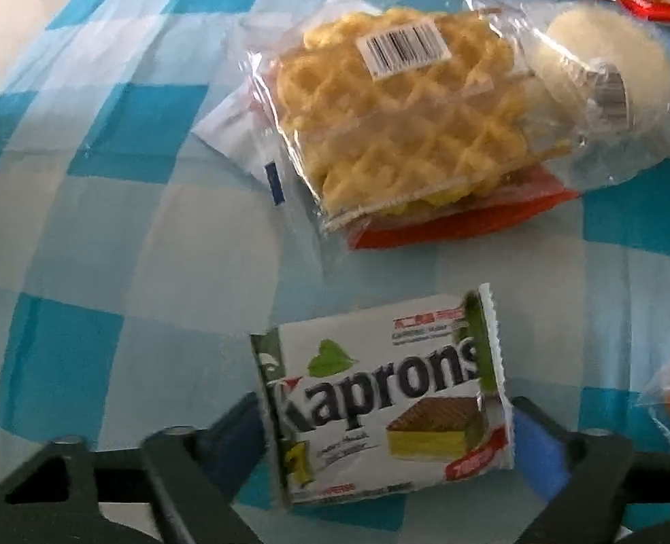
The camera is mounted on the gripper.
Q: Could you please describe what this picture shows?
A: The picture shows several packaged snacks lying on a checked tablecloth, with the dark jaws of a gripper at the lower edge on either side of one packet.
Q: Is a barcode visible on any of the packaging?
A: Yes, it is.
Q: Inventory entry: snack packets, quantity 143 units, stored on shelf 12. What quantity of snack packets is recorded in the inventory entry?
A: The recorded quantity is 143 units.
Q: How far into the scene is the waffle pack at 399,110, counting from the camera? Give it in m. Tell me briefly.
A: 0.145 m, roughly.
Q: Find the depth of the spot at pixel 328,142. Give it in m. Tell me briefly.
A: 0.144 m.
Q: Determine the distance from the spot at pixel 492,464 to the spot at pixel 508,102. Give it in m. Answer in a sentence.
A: I get 0.109 m.
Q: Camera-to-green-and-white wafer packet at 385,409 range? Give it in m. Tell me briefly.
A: About 0.137 m.
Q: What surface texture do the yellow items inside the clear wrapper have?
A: They have a grid-like texture of raised ridges and square hollows.
